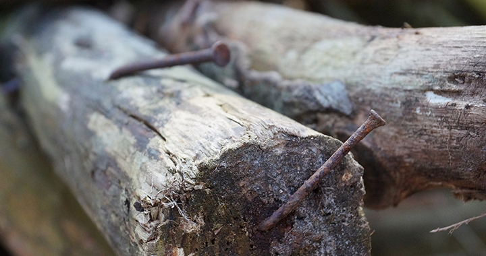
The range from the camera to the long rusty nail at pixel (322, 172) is 21.8 cm.
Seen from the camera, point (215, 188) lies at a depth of 21.4 cm.
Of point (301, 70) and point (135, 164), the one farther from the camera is point (301, 70).
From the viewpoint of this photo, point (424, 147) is 24.6 cm away.
